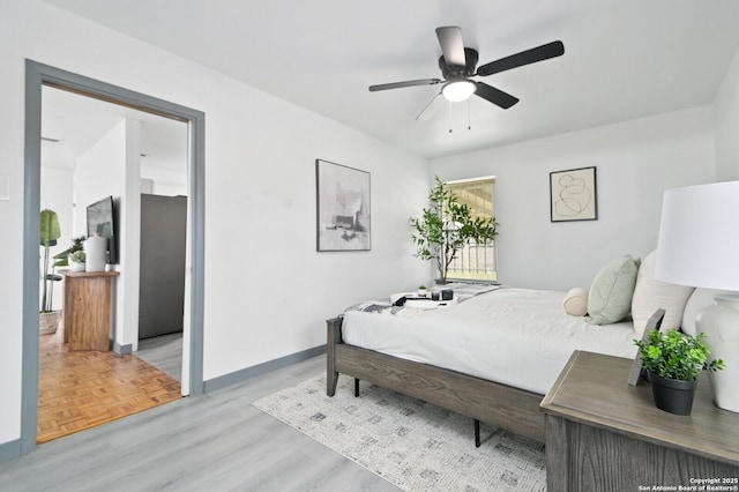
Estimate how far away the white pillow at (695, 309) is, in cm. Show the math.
Edge pixels: (708, 289), (684, 333)
Physical span ~ 21.7 cm
Apparent span = sqrt((708 - 684)**2 + (333 - 289)**2) = 50 px
Focal length ~ 340 px
Depth = focal length * physical span / apparent span = 340 * 21.7 / 50 = 147.6 cm
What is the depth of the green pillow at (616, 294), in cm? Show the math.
Edge pixels: (619, 257), (606, 324)
Physical span ~ 38.3 cm
Apparent span = sqrt((619 - 606)**2 + (324 - 257)**2) = 68 px
Depth = focal length * physical span / apparent span = 340 * 38.3 / 68 = 191.5 cm
